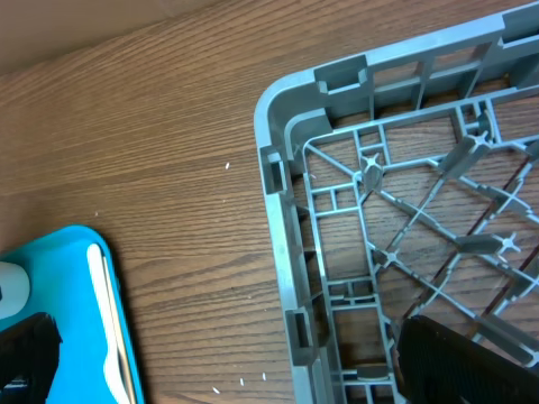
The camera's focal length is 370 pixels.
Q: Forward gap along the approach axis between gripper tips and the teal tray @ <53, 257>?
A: 26.0 centimetres or so.
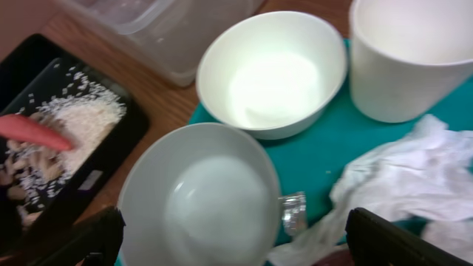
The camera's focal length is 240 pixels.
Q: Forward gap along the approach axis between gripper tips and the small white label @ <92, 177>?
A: 11.7 centimetres or so.
